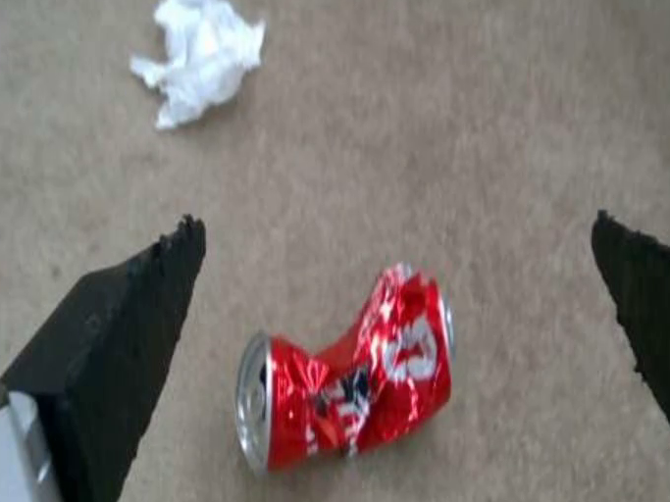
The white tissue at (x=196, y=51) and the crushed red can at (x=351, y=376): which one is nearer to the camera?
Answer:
The closer one is the crushed red can.
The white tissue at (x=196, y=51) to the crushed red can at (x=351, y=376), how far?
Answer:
Around 218 mm, point to point.
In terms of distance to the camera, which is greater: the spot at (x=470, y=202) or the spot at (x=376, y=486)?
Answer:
I'd go with the spot at (x=470, y=202).
